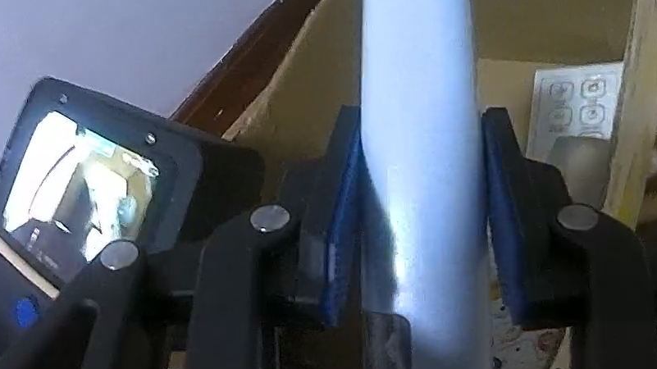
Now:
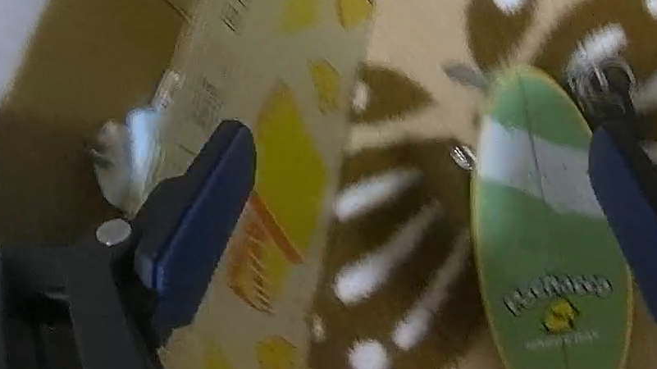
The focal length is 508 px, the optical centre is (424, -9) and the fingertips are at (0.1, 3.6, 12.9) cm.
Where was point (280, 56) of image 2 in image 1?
[639, 120]
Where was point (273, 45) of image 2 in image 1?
[639, 109]
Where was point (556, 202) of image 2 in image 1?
out of view
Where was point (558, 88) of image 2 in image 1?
out of view
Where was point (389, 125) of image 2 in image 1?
out of view
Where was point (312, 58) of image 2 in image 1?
[647, 124]
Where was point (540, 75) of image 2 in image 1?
out of view
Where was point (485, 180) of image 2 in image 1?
out of view
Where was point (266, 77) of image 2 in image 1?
[633, 141]
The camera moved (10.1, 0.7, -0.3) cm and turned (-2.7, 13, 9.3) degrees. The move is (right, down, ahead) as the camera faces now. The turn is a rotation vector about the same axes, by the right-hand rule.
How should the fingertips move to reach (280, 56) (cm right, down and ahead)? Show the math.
Same point in image 1: (639, 120)
Lens distortion: too large to triangulate
Depth ≈ 18.8 cm
Right of the camera ≈ -5.5 cm
Down from the camera ≈ 2.5 cm
From the fingertips = (right, down, depth) - fingertips = (-5.5, 2.5, 18.8) - (0.1, 3.6, 12.9) = (-5.6, -1.1, 5.9) cm
Between the fingers? no
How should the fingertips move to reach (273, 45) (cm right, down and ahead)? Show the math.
Same point in image 1: (639, 109)
Lens distortion: too large to triangulate
Depth ≈ 18.4 cm
Right of the camera ≈ -5.7 cm
Down from the camera ≈ 2.0 cm
From the fingertips = (right, down, depth) - fingertips = (-5.7, 2.0, 18.4) - (0.1, 3.6, 12.9) = (-5.8, -1.6, 5.5) cm
Between the fingers? no
